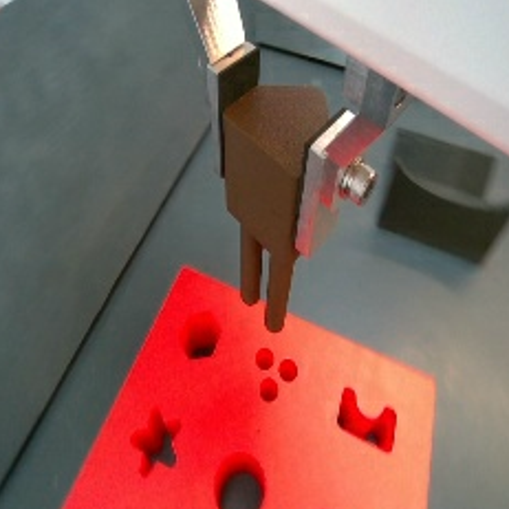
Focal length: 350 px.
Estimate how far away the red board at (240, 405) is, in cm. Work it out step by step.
True size ≈ 24.5 cm
Endpoints: (115, 405), (432, 405)
Size in pixels = 432 − 115 = 317 px
Distance = focal length × true size ÷ size in pixels = 350 × 24.5 ÷ 317 = 27.1 cm
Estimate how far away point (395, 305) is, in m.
0.362
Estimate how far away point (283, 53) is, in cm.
58.5
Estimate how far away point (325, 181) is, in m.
0.107
